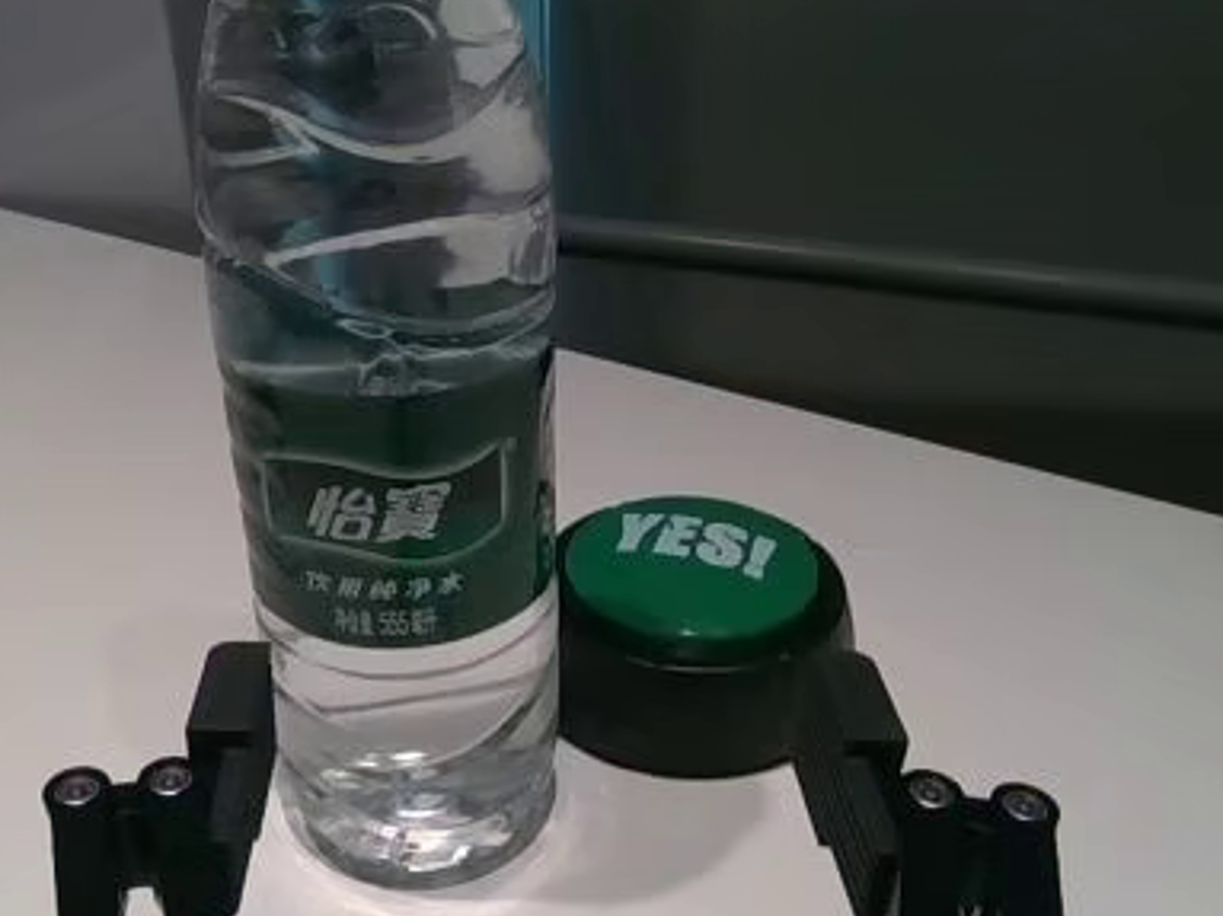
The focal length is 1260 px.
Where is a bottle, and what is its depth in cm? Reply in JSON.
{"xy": [372, 177], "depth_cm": 19.4}
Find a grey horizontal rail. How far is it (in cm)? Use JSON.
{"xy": [953, 276], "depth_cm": 69.2}
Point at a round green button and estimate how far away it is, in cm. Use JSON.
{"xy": [697, 579], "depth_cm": 30.6}
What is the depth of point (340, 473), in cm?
21.9
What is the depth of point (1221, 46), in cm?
64.6
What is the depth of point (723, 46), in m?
0.790
